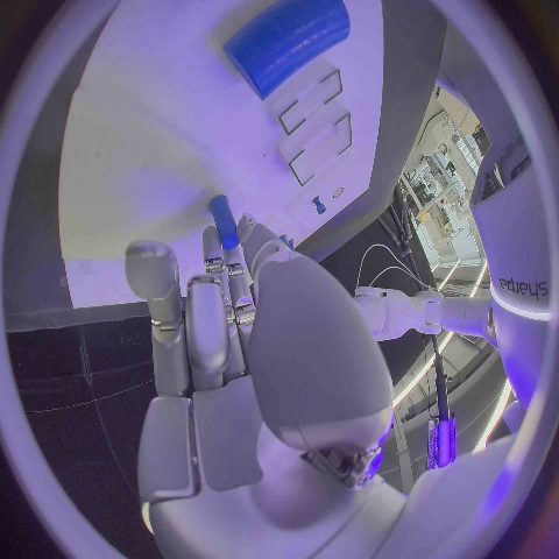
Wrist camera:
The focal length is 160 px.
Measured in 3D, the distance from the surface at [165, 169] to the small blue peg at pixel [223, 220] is 58 millimetres.
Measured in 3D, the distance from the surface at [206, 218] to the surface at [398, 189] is 772 millimetres.
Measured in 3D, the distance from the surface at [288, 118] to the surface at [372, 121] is 130 millimetres.
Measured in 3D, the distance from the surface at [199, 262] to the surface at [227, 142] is 150 millimetres.
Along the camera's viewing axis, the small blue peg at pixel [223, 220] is 128 millimetres out.
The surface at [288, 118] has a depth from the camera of 94 millimetres.
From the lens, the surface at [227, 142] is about 101 millimetres away.
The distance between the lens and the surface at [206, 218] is 155 millimetres.
